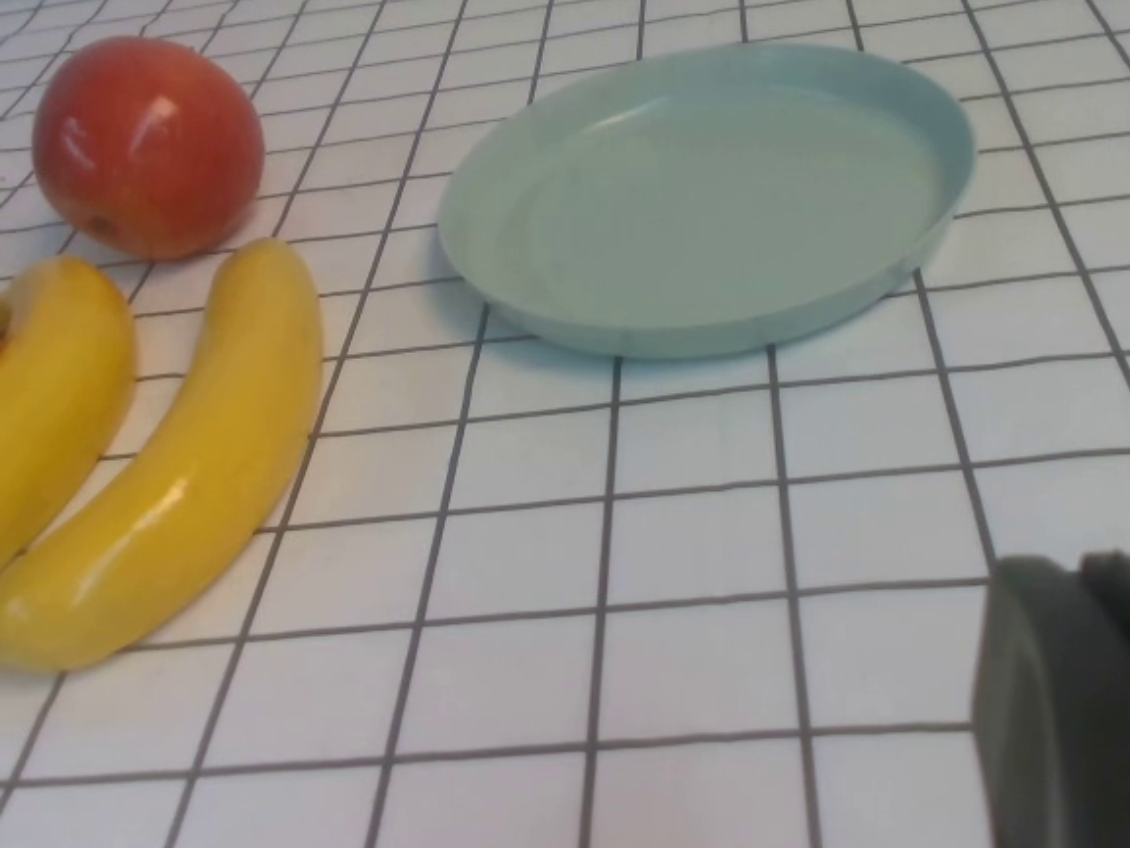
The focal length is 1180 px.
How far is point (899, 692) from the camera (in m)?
0.293
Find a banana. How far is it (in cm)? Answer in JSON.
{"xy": [149, 541], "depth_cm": 33.9}
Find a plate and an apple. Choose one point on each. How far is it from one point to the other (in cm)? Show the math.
Plate: pixel (719, 198), depth ~ 48.9 cm
Apple: pixel (145, 147), depth ~ 48.6 cm
Offset in the image plane ~ 23.4 cm
Depth offset = 48.9 - 48.6 = 0.3 cm
Straight-line distance = sqrt(offset in the image plane**2 + depth offset**2) = sqrt(23.4**2 + 0.3**2) = 23.4 cm
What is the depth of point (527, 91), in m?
0.616
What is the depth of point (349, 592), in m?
0.353
